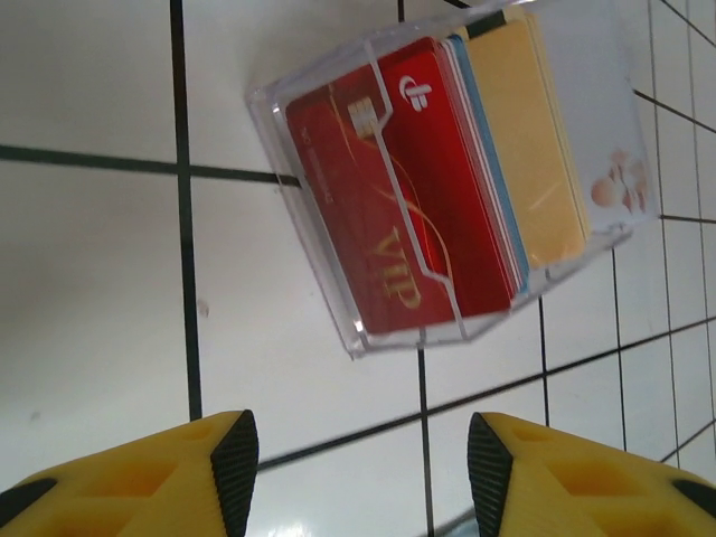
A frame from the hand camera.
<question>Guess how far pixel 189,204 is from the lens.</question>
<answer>It's about 14.1cm away.</answer>
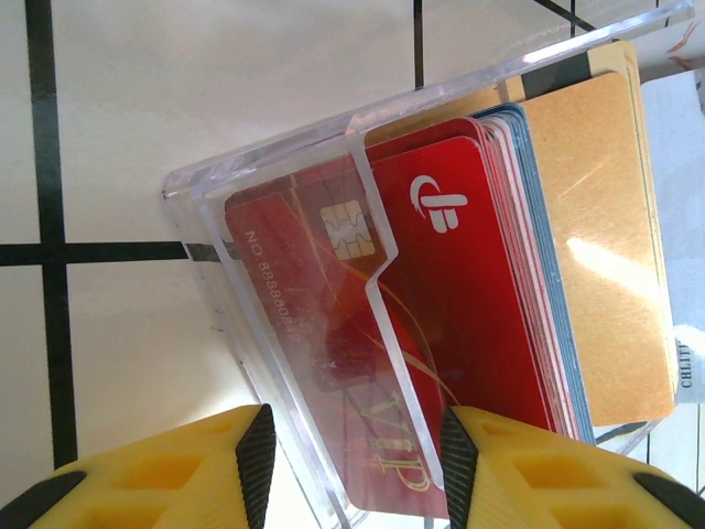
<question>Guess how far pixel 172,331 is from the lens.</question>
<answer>It's about 9.6cm away.</answer>
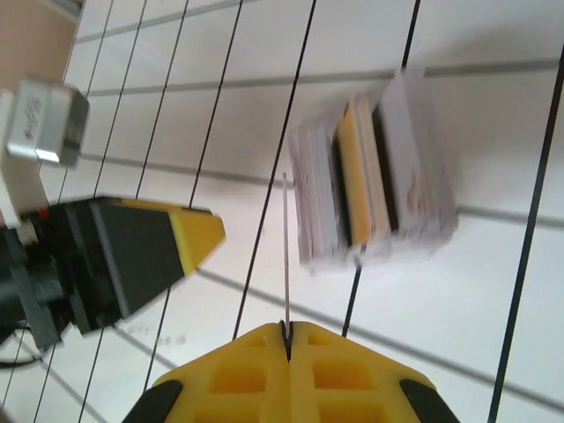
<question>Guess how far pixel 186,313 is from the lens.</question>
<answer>It's about 35.3cm away.</answer>
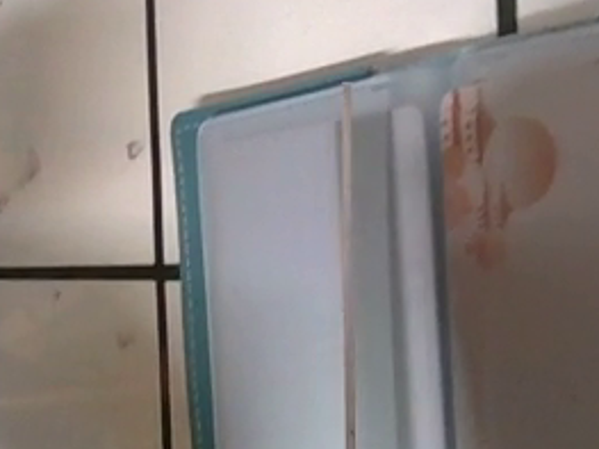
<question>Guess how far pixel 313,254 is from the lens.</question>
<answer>It's about 16.0cm away.</answer>
